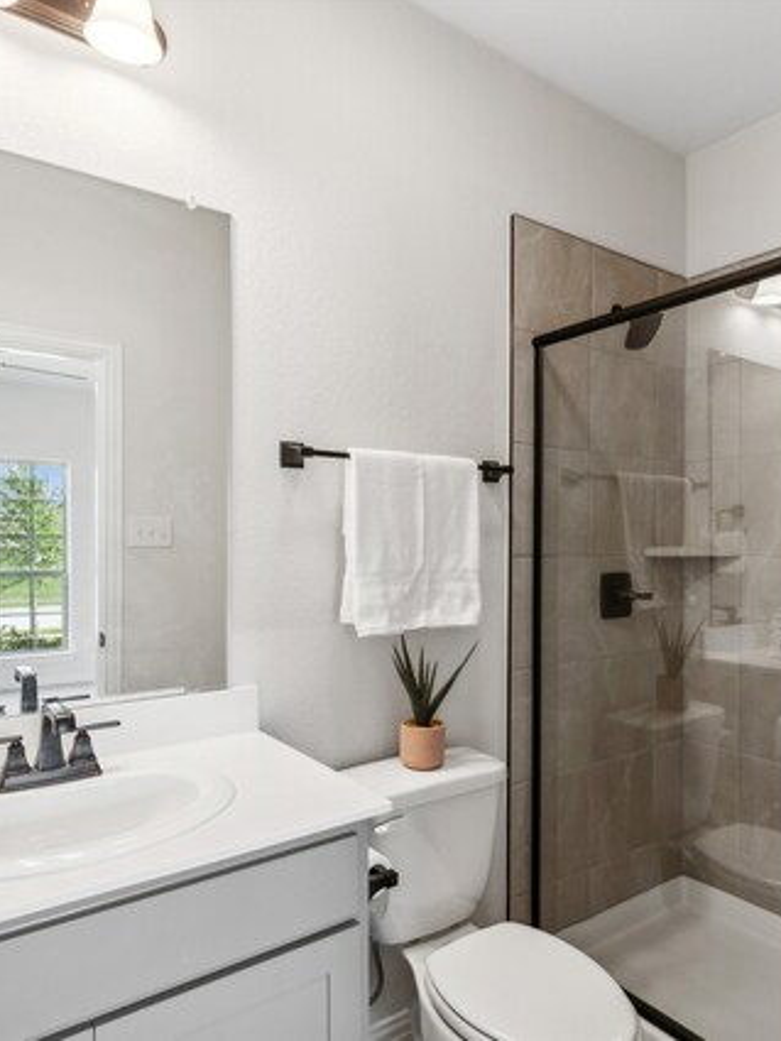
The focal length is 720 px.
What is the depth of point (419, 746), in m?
1.64
